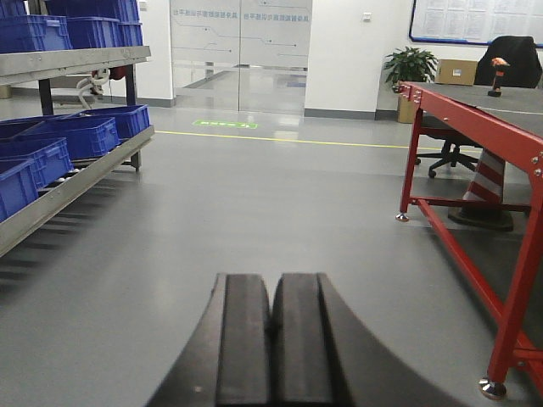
**Relative to the camera, is the surface at 214,244 farther off than the surface at 271,214? Yes or no?**
No.

**Seen from the camera, which is farther off, the surface at 8,373 or the surface at 114,203?**
The surface at 114,203.

**Which one is more in the foreground, the surface at 81,182 or the surface at 329,156?**
The surface at 81,182.

**Estimate the distance between the camera and the surface at 109,214. Use feet. No need to be exact.**
7 ft.

